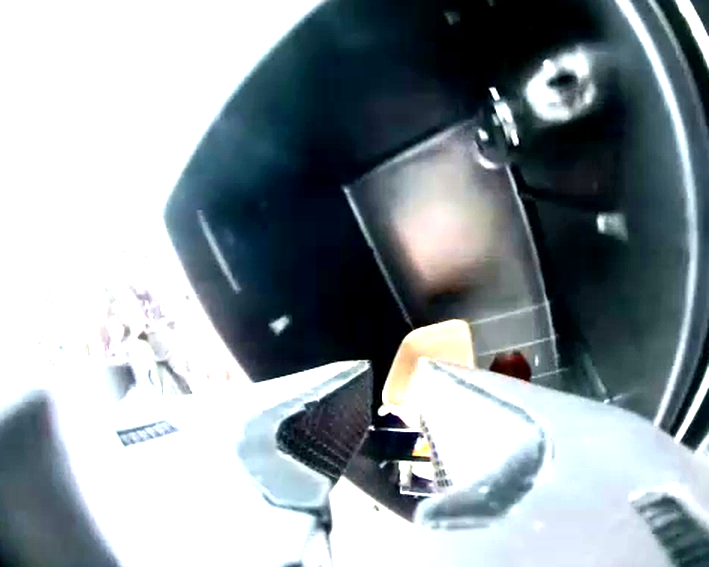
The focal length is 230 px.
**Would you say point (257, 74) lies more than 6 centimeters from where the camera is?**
Yes.

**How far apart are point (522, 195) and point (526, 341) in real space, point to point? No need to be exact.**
Around 31 centimeters.

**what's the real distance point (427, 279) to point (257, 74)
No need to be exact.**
Around 43 centimeters.

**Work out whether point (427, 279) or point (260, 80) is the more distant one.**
Point (427, 279).

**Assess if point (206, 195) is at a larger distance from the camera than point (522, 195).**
No.

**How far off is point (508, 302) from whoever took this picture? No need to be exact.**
Around 39 centimeters.

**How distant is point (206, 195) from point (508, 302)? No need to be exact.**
Around 51 centimeters.

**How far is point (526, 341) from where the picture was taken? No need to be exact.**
Around 40 centimeters.

